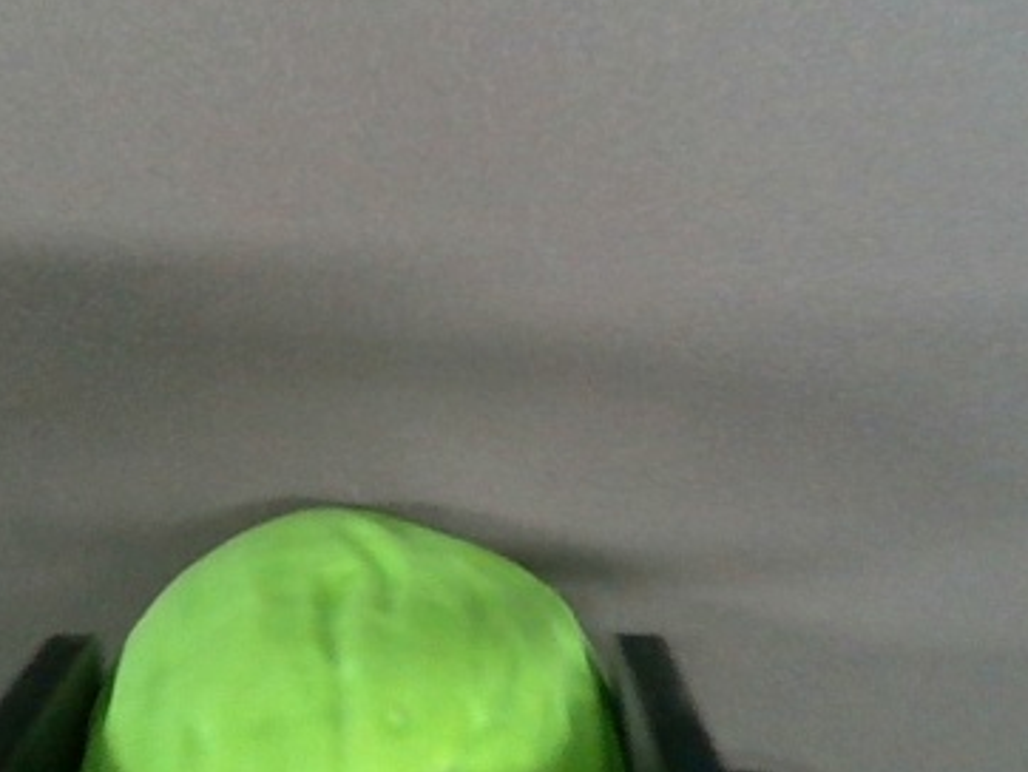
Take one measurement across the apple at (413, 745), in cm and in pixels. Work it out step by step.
True size: about 6.5 cm
Edge pixels: (89, 745), (623, 745)
Apparent size = 623 - 89 = 534 px
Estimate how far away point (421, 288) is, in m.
0.157
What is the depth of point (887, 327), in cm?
15.9
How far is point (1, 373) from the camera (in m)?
0.160
